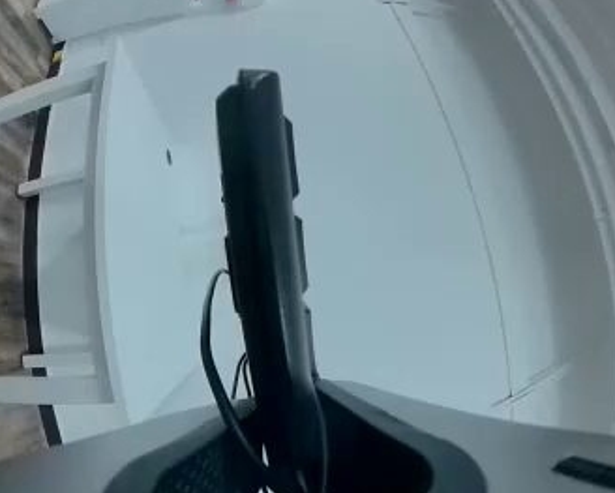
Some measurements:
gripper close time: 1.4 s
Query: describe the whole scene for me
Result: A slim black object with raised blocks along one side stands upright in the middle of the view, with thin black cables beside it and grey and black gripper parts along the bottom edge. Behind it are large plain white surfaces with a thin dark line on the right. On the left there's a white frame with bars and a strip of wood-look floor.
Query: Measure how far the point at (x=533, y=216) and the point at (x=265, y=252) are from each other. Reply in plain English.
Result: ~198.7 centimetres
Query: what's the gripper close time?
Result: The gripper close time is 1.4 s.
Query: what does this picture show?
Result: A wrist-camera view of a slim black object with cables next to it, seen against mostly white surfaces.
